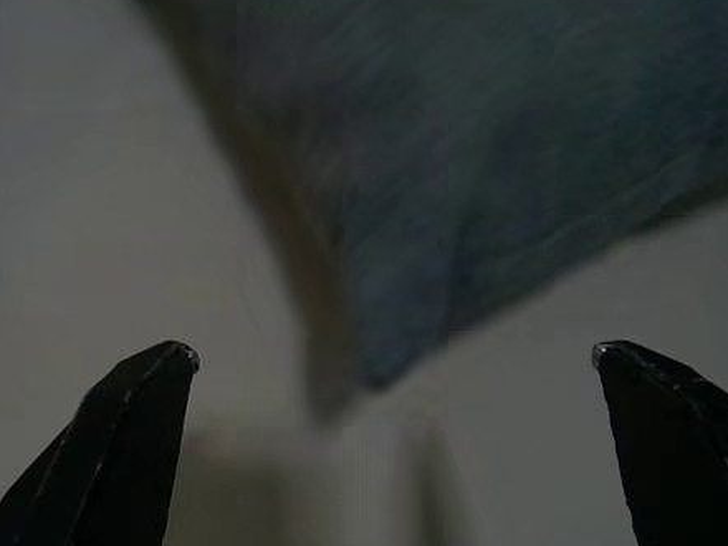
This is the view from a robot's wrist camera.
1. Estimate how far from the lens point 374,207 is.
17.2 centimetres.
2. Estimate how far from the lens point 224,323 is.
25.8 centimetres.
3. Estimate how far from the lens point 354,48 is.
17.8 centimetres.
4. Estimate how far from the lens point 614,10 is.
18.5 centimetres.
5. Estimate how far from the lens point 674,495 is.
8.6 centimetres.
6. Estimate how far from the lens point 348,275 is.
17.8 centimetres.
